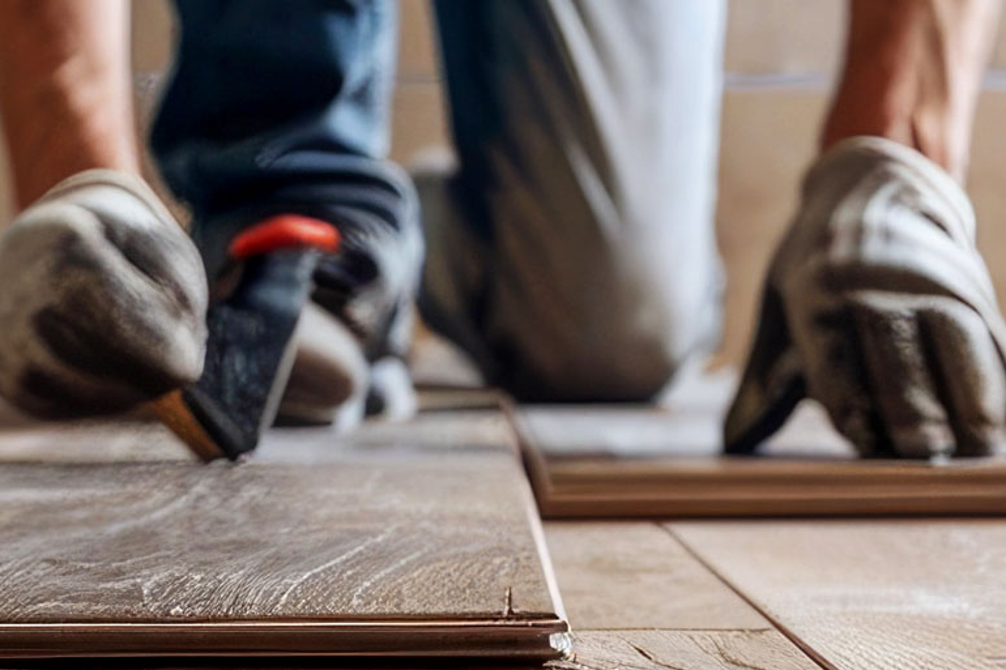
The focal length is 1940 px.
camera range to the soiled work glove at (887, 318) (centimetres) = 89
